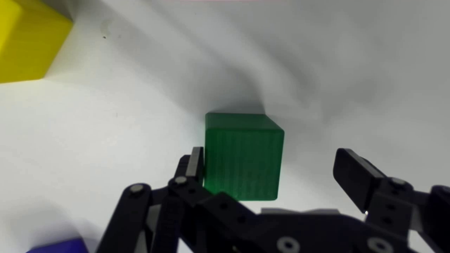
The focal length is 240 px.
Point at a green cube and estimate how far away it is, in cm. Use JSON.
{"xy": [244, 163], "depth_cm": 15.5}
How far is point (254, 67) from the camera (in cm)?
18.9
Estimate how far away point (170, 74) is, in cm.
18.5
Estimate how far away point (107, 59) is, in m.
0.179
